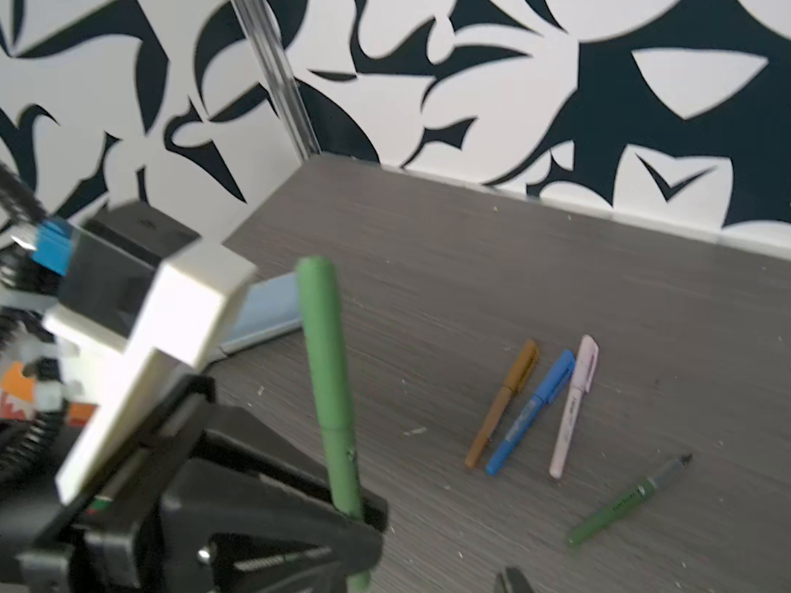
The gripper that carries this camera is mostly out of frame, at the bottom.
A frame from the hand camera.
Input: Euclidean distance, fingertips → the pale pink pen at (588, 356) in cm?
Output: 40.7 centimetres
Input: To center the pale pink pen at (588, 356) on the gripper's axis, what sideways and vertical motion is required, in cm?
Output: right 15.0 centimetres / down 16.0 centimetres
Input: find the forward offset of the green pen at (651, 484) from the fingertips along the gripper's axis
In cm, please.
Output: 23.1 centimetres
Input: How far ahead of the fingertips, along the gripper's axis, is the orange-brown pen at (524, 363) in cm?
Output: 35.0 centimetres
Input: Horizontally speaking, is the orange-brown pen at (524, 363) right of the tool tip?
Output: yes
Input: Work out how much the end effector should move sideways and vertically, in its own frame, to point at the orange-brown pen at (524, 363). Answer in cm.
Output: right 9.1 centimetres / down 17.1 centimetres
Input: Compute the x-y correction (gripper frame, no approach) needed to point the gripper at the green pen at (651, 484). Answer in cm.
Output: right 17.5 centimetres / down 20.2 centimetres
